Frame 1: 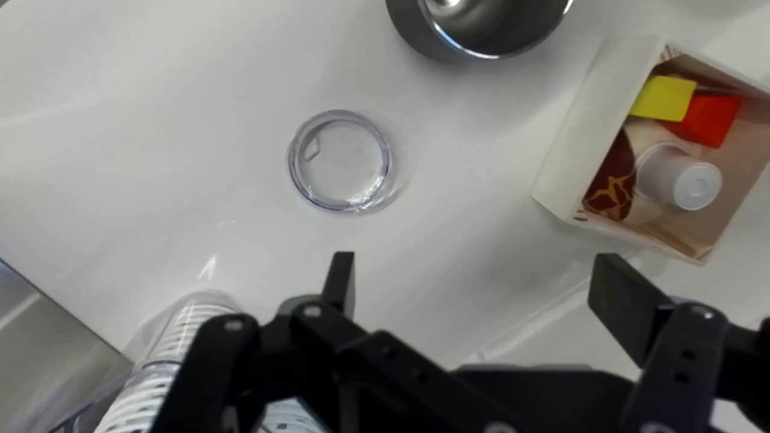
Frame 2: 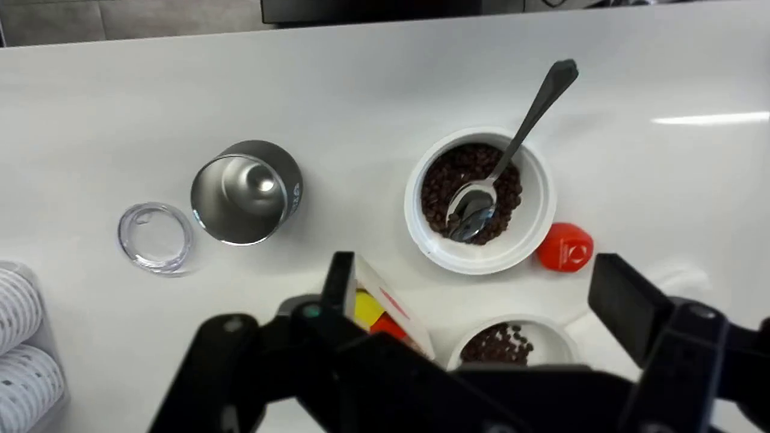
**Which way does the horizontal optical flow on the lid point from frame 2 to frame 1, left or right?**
right

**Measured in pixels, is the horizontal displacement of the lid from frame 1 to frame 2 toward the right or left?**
left

